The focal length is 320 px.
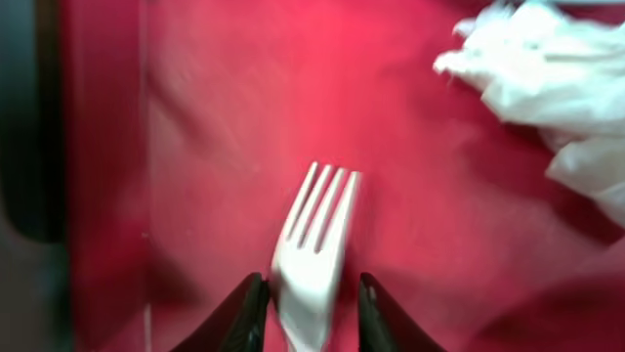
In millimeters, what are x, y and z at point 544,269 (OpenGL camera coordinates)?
(72, -29, -97)

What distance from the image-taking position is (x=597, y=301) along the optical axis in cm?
9.7

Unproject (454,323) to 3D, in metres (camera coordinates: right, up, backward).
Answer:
(0.045, -0.047, -0.101)

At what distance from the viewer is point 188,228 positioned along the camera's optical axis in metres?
0.104

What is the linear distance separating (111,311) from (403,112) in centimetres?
10.9

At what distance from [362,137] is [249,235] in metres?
0.048

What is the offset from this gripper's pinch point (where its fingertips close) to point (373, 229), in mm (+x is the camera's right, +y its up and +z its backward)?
(20, 17, -4)

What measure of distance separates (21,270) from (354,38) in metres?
0.111

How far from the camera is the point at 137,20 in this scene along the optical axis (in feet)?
0.321

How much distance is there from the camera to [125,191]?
97 mm

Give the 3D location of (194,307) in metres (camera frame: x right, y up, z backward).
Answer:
(-0.040, -0.044, -0.107)

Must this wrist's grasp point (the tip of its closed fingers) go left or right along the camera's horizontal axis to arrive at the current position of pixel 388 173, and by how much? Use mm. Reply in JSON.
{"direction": "right", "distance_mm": 24}

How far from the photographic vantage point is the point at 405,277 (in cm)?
10.0

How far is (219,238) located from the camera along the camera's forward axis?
4.08 inches

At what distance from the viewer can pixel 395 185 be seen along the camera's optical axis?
0.098 meters

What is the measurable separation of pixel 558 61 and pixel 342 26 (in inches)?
2.19

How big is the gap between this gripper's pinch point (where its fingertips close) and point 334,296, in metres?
0.009

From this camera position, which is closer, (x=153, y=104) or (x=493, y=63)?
(x=493, y=63)

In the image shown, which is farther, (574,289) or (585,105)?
(574,289)

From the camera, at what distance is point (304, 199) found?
0.099 meters

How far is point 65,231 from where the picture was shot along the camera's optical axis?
3.52 inches

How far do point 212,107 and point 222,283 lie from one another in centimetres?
5.7

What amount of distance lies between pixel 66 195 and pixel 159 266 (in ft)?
0.116
